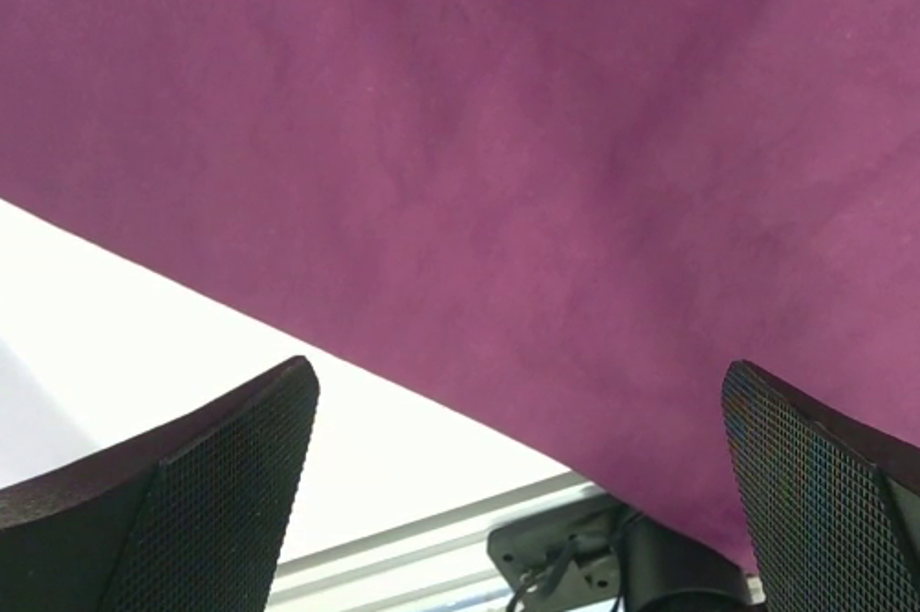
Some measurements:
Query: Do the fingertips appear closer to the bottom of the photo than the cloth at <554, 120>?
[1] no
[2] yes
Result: [2]
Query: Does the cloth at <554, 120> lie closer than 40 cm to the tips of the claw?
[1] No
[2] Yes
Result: [2]
